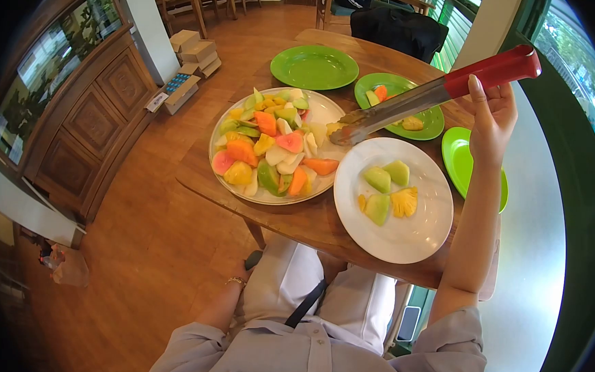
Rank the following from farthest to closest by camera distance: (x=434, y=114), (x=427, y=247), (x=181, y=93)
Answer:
(x=181, y=93) → (x=434, y=114) → (x=427, y=247)

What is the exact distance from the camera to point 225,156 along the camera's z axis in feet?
1.092

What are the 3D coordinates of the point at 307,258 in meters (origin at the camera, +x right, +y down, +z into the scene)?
(0.024, 0.187, 0.519)

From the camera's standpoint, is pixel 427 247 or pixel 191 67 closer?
pixel 427 247

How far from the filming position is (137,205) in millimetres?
1162

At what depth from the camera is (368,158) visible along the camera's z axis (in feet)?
1.142

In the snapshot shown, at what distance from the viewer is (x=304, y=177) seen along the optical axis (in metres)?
0.302

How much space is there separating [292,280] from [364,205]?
26.5cm

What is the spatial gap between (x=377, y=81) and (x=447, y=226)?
354 millimetres

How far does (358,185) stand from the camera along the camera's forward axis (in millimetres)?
330

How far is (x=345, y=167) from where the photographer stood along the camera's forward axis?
321 millimetres

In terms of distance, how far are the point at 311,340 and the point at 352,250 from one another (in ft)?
0.507

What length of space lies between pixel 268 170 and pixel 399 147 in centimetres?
24.0

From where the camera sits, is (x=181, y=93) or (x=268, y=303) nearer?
(x=268, y=303)

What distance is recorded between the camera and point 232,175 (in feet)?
1.030

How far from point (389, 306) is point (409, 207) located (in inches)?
12.90

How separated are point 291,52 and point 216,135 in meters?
0.295

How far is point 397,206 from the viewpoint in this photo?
31.5cm

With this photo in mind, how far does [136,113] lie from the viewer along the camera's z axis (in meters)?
1.319

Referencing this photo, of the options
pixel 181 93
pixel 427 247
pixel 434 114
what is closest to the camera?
pixel 427 247

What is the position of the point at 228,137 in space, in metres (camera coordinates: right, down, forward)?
(-0.114, -0.080, 0.330)

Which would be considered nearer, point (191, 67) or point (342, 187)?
point (342, 187)

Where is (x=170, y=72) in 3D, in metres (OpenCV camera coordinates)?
(-1.269, -1.133, 1.582)
